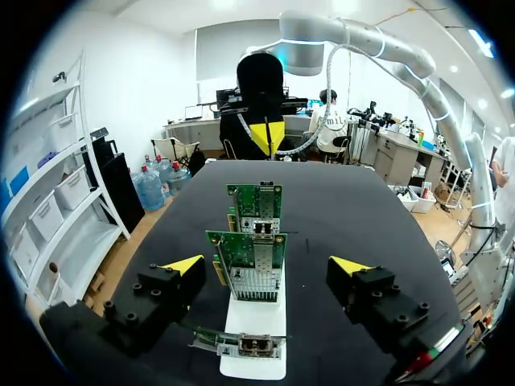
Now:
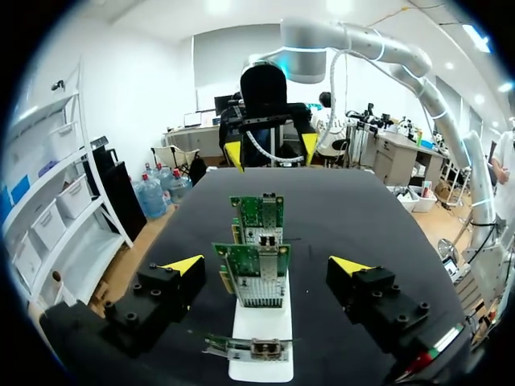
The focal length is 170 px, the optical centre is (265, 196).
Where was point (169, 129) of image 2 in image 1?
[169, 122]
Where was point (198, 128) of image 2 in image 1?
[199, 121]
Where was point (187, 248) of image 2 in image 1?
[182, 238]
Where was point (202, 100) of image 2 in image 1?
[203, 94]
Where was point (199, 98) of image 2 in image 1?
[200, 91]
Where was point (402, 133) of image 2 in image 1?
[404, 132]
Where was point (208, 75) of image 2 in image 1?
[209, 69]
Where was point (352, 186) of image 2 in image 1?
[351, 181]
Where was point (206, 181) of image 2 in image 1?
[204, 172]
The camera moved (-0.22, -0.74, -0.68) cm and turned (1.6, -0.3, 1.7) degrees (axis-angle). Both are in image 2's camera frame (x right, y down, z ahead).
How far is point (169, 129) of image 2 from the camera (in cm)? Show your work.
In image 1: (169, 122)
Lens distortion: too large to triangulate
Estimated depth ~ 231.2 cm
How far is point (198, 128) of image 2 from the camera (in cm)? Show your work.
In image 1: (199, 121)
Lens distortion: too large to triangulate
Estimated depth ~ 218.3 cm
